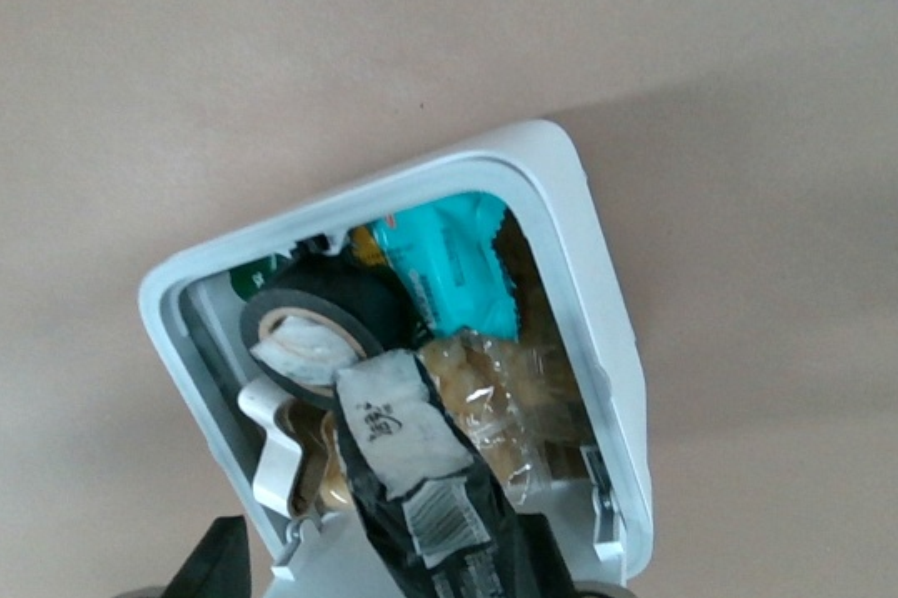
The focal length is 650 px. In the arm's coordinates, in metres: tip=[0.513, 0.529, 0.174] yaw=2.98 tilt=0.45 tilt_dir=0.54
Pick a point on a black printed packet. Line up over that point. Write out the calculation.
Black printed packet: at (444, 547)
Where the gripper would land: (400, 507)
Error right in the image: about 0.012 m
Error up in the image: about -0.011 m
Image right, in the arm's axes = (cos(yaw), sin(yaw)) = (cos(2.98), sin(2.98)) = (-0.987, 0.161)
Image up, in the arm's axes = (-sin(yaw), cos(yaw)) = (-0.161, -0.987)
Move = error right * image right + error up * image up = 0.012 * (-0.987, 0.161) + (-0.011) * (-0.161, -0.987) = (-0.010, 0.013) m
New position = tip + move = (0.513, 0.529) + (-0.010, 0.013) = (0.503, 0.542) m
Distance to move = sqrt((-0.010)^2 + 0.013^2) = 0.016 m
Lined up before moving (within 0.02 m)? 0.016 < 0.02, so yes
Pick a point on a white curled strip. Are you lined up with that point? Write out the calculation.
White curled strip: at (275, 447)
Where the gripper would land: (400, 507)
Error right in the image: about -0.065 m
Error up in the image: about -0.021 m (measured in the arm's xy plane; from this camera angle, the point appears above the landing spot)
Image right, in the arm's axes = (cos(yaw), sin(yaw)) = (cos(2.98), sin(2.98)) = (-0.987, 0.161)
Image up, in the arm's axes = (-sin(yaw), cos(yaw)) = (-0.161, -0.987)
Move = error right * image right + error up * image up = -0.065 * (-0.987, 0.161) + (-0.021) * (-0.161, -0.987) = (0.068, 0.010) m
New position = tip + move = (0.513, 0.529) + (0.068, 0.010) = (0.581, 0.539) m
Distance to move = sqrt(0.068^2 + 0.010^2) = 0.069 m
Lined up (within 0.02 m)? 0.069 >= 0.02, so no
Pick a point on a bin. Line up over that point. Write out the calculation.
Bin: at (593, 322)
Where the gripper would land: (400, 507)
Error right in the image: about 0.043 m
Error up in the image: about 0.041 m
Image right, in the arm's axes = (cos(yaw), sin(yaw)) = (cos(2.98), sin(2.98)) = (-0.987, 0.161)
Image up, in the arm's axes = (-sin(yaw), cos(yaw)) = (-0.161, -0.987)
Move = error right * image right + error up * image up = 0.043 * (-0.987, 0.161) + 0.041 * (-0.161, -0.987) = (-0.049, -0.034) m
New position = tip + move = (0.513, 0.529) + (-0.049, -0.034) = (0.464, 0.495) m
Distance to move = sqrt((-0.049)^2 + (-0.034)^2) = 0.060 m
Lined up before moving (within 0.02 m)? 0.060 >= 0.02, so no
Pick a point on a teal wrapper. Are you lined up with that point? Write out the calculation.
Teal wrapper: at (453, 262)
Where the gripper would land: (400, 507)
Error right in the image: about 0.001 m
Error up in the image: about 0.056 m
Image right, in the arm's axes = (cos(yaw), sin(yaw)) = (cos(2.98), sin(2.98)) = (-0.987, 0.161)
Image up, in the arm's axes = (-sin(yaw), cos(yaw)) = (-0.161, -0.987)
Move = error right * image right + error up * image up = 0.001 * (-0.987, 0.161) + 0.056 * (-0.161, -0.987) = (-0.010, -0.055) m
New position = tip + move = (0.513, 0.529) + (-0.010, -0.055) = (0.503, 0.474) m
Distance to move = sqrt((-0.010)^2 + (-0.055)^2) = 0.056 m
Lined up (within 0.02 m)? 0.056 >= 0.02, so no
